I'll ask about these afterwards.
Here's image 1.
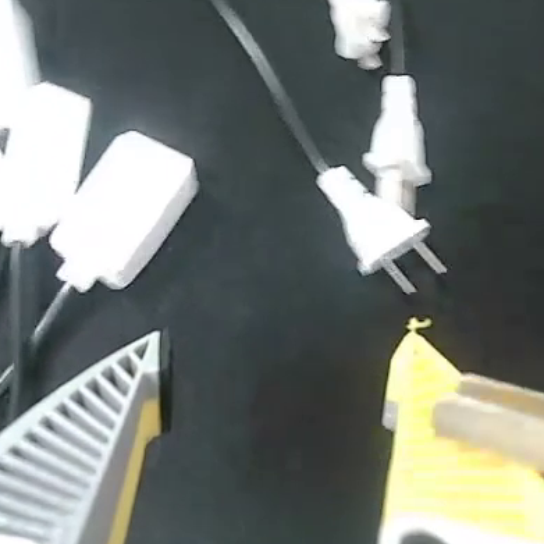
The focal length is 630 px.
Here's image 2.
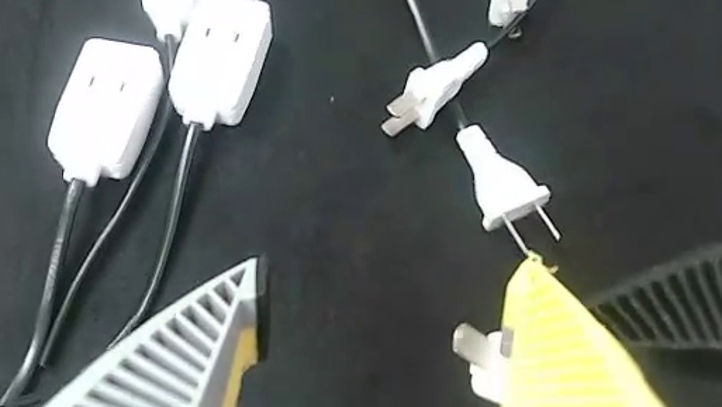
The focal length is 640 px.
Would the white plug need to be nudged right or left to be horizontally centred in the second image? right
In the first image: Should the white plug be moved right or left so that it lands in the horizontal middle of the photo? right
